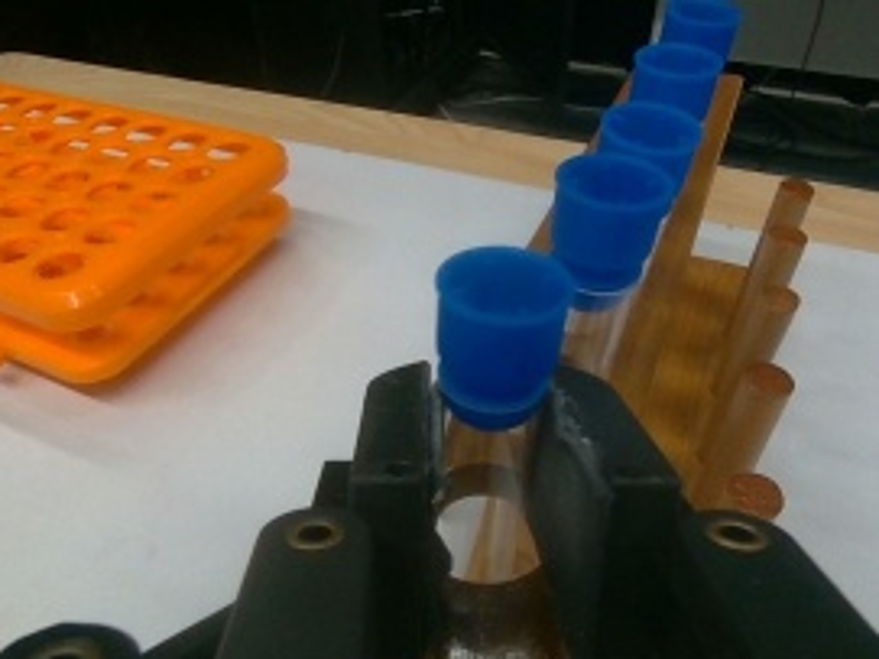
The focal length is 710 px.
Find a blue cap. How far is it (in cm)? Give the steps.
Pixel: (504, 287)
Opposite edges: (504, 248), (504, 426)
Apparent span = 426 - 248 = 178 px
True span ≈ 2.0 cm
Depth = focal length * true span / apparent span = 710 * 2.0 / 178 = 8.0 cm
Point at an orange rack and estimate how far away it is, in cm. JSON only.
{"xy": [30, 219], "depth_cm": 25.2}
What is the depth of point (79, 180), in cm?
27.9
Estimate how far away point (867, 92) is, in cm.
175.9
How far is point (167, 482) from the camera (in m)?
0.225
